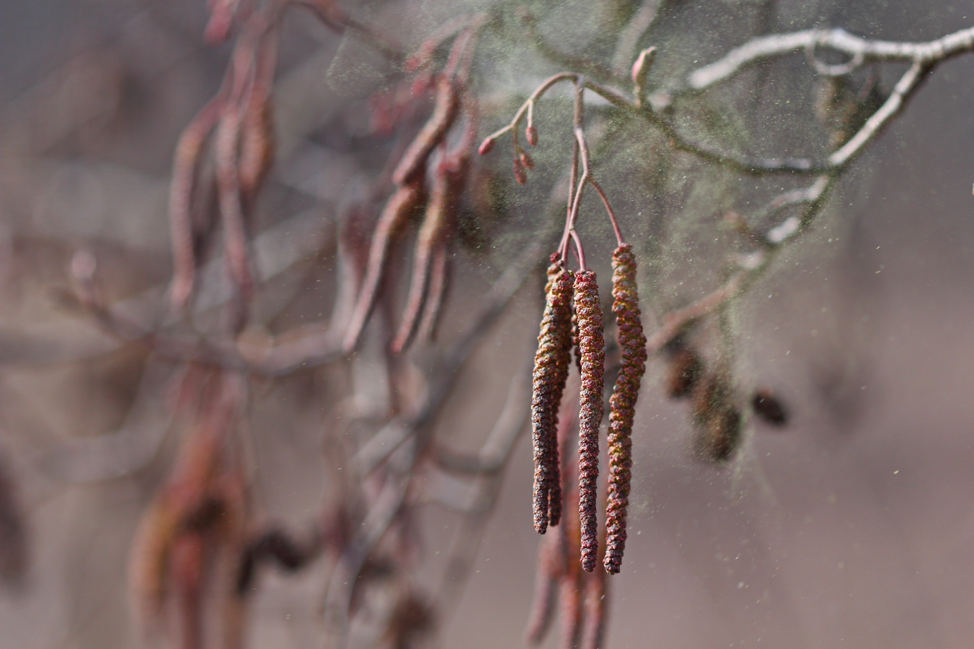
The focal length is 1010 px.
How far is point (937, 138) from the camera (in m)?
0.28
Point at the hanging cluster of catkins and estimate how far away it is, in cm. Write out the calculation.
Position in the image: (589, 407)
Endpoints: (586, 571), (589, 270)
Size in the image = √((589 - 586)² + (571 - 270)²) = 301 px
True size ≈ 6.4 cm
Depth = focal length × true size / size in the image = 1010 × 6.4 / 301 = 21.5 cm
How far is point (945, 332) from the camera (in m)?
0.30
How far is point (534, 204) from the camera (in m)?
0.29
